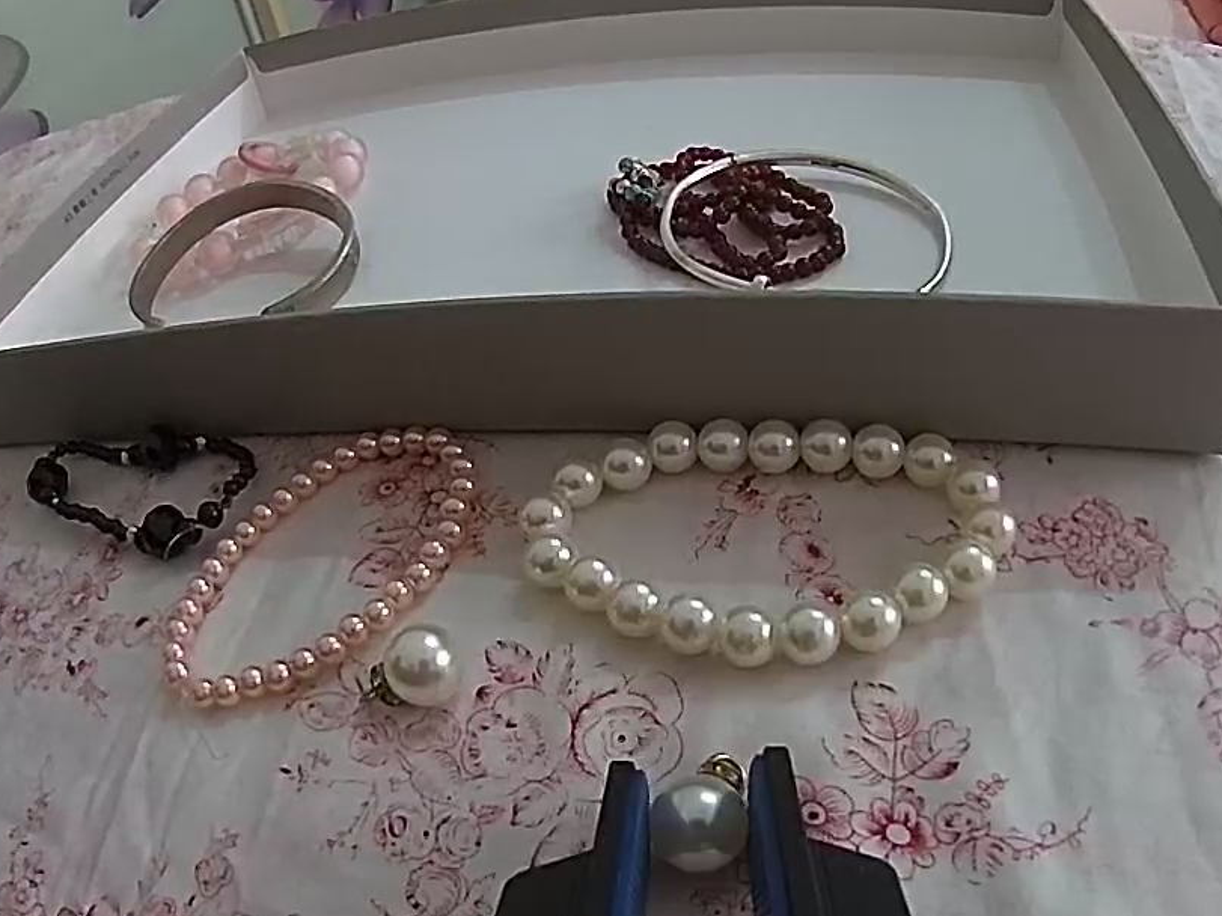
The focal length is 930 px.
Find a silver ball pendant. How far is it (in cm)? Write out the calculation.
Location: (696, 817)
Endpoints: (699, 773), (699, 873)
Span in the image = 873 - 773 = 100 px
Actual span ≈ 1.3 cm
Depth = focal length * actual span / span in the image = 930 * 1.3 / 100 = 12.1 cm
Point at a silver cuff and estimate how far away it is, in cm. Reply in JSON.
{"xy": [244, 199], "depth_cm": 23.7}
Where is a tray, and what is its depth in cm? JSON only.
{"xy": [1106, 308], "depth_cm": 13.5}
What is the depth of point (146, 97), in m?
1.087
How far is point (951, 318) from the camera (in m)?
0.142
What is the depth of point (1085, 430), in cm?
15.7
